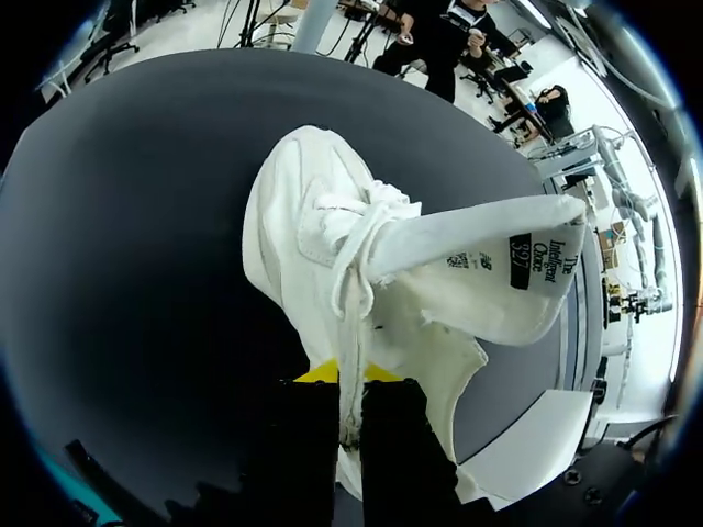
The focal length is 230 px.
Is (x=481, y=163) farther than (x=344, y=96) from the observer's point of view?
Yes

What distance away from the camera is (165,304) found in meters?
0.147

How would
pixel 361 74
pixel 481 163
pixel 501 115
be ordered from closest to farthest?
pixel 361 74 → pixel 481 163 → pixel 501 115

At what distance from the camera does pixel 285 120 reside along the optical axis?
0.727 feet

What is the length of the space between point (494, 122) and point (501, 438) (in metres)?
3.782

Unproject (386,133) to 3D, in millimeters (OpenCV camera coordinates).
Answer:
(50, -185, 274)

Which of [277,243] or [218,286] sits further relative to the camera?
[218,286]

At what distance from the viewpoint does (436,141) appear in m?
0.317

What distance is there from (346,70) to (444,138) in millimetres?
205

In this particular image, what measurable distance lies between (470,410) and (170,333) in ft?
1.192

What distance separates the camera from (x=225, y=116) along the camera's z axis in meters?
0.195

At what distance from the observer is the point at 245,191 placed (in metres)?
0.192

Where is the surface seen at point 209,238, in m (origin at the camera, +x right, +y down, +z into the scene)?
(-0.120, -0.026, 0.172)

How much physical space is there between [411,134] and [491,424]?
0.476 m

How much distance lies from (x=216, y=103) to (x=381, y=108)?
0.232 meters

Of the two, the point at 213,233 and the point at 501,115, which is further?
the point at 501,115

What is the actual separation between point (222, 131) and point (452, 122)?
15.95 inches

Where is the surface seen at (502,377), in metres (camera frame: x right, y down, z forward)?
(0.246, 0.174, 0.284)

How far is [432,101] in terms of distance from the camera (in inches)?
13.91

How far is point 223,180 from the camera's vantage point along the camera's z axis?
0.185 meters

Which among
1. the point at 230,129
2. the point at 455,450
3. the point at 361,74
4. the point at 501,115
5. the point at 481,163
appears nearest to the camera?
the point at 230,129

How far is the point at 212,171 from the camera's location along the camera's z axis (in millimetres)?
181

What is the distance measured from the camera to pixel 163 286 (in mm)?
149
